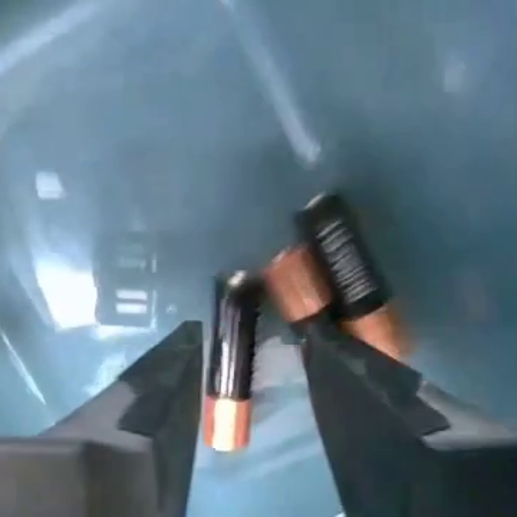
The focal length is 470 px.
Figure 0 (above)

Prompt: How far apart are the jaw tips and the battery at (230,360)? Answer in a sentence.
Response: I'd put it at 2.2 cm.

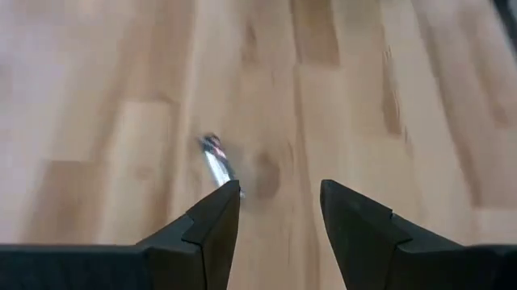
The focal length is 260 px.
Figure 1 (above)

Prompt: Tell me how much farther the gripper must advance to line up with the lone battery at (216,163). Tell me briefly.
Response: Looks like 7.2 cm.

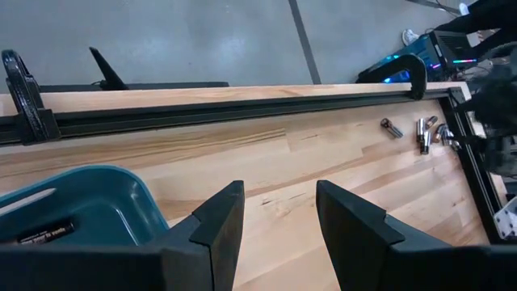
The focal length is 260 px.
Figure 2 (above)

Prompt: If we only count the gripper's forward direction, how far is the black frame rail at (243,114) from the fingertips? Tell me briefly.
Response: Looks like 22.4 cm.

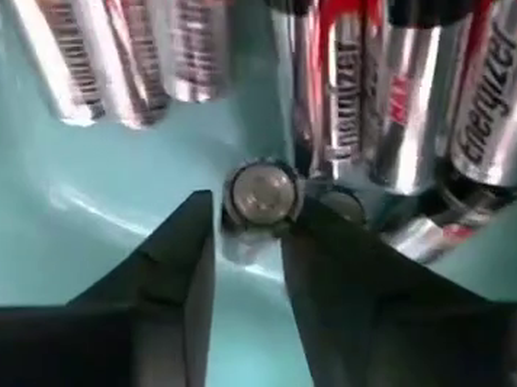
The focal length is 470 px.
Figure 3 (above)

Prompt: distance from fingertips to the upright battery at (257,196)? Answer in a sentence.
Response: I'd put it at 1.9 cm.

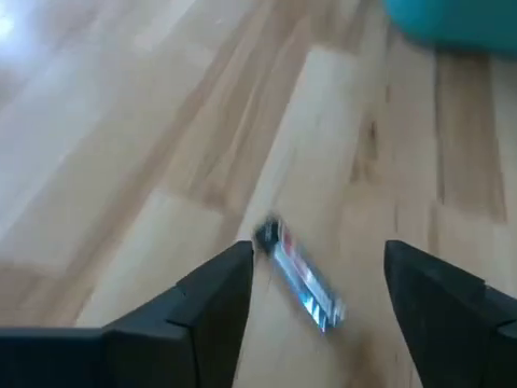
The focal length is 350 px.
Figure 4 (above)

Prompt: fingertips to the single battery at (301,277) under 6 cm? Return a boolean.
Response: True

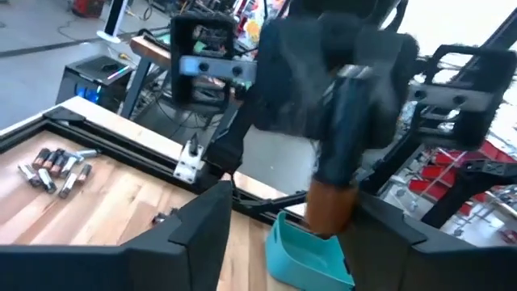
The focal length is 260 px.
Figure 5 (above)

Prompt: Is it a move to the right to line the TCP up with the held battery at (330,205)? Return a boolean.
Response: True

